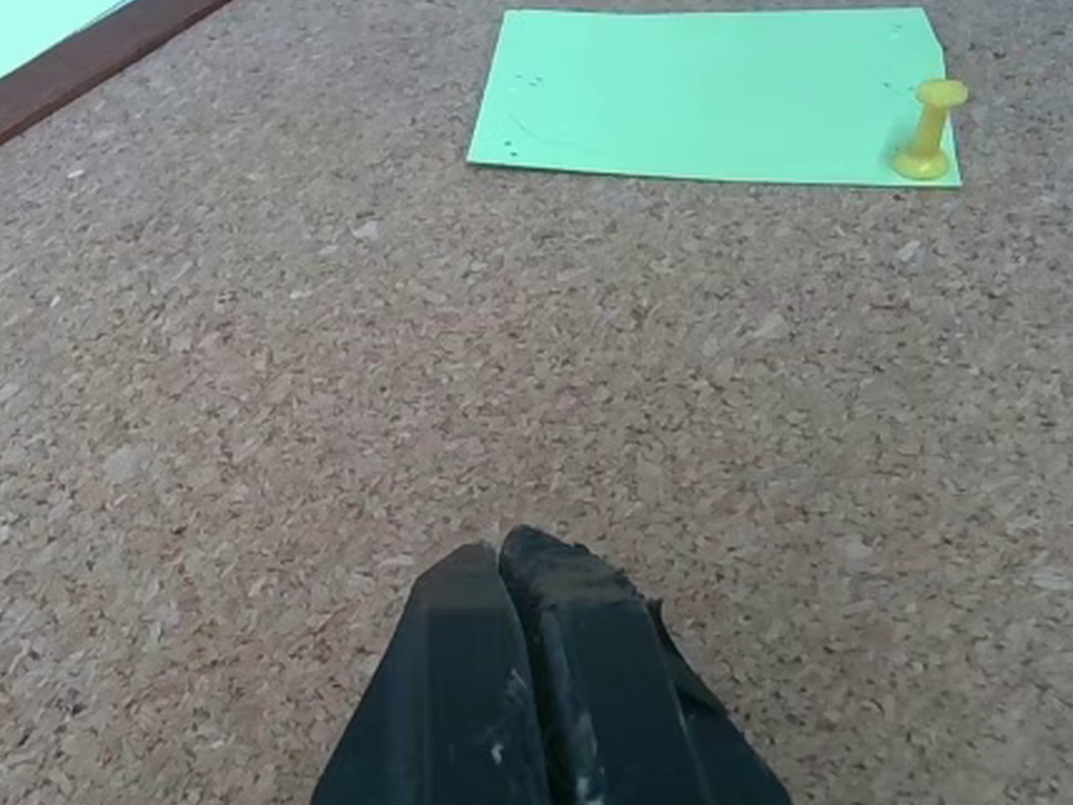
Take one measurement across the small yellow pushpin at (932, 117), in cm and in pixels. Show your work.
Real span ≈ 1.5 cm
Opposite edges: (917, 179), (942, 79)
Span in the image = √((942 - 917)² + (179 - 79)²) = 103 px
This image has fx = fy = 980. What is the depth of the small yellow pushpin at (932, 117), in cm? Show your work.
Depth = focal length · real span / span in the image = 980 · 1.5 / 103 = 14.3 cm
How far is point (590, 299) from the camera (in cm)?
13.7
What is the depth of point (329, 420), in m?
0.13
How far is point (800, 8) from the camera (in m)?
0.18
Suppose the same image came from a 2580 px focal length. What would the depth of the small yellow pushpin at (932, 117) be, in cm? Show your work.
Depth = focal length · real span / span in the image = 2580 · 1.5 / 103 = 37.6 cm
